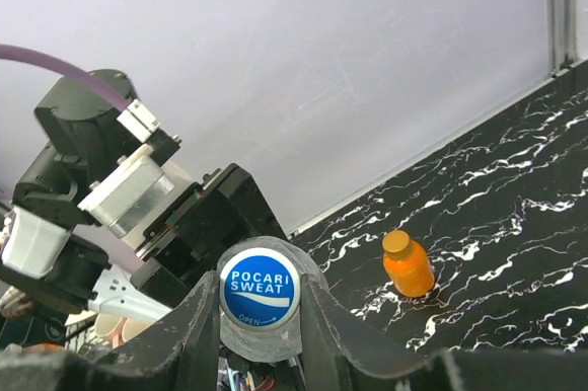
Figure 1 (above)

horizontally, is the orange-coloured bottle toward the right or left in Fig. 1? right
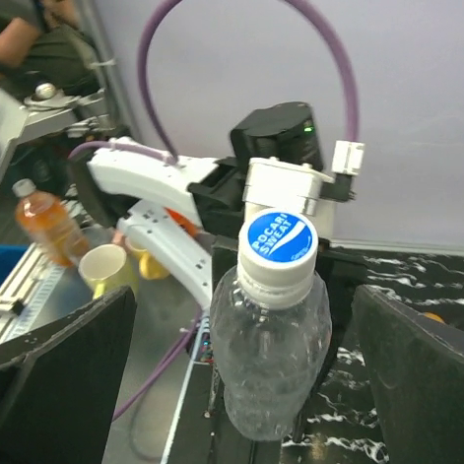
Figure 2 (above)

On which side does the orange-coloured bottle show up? left
